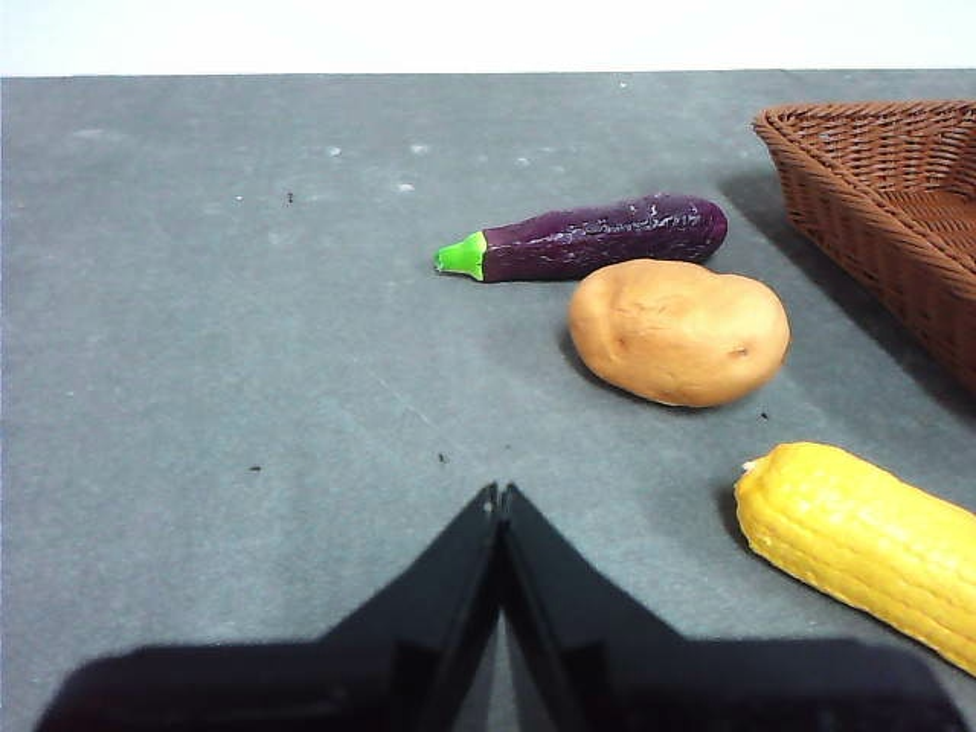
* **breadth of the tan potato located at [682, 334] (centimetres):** 6.1
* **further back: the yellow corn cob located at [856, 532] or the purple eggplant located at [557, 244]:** purple eggplant
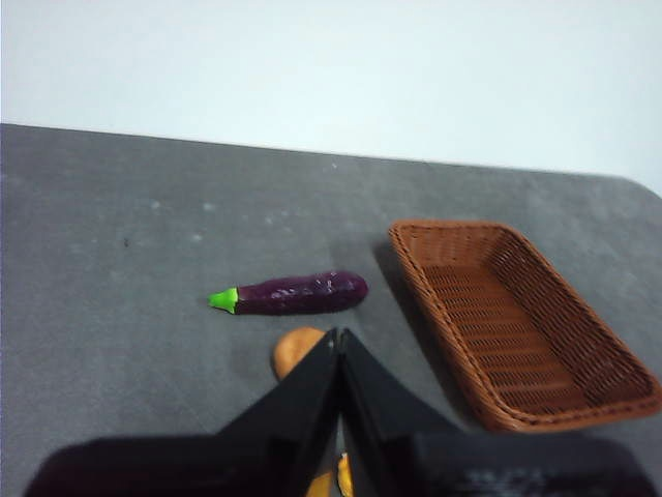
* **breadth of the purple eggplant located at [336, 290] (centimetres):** 3.8
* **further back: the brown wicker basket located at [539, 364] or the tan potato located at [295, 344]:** brown wicker basket
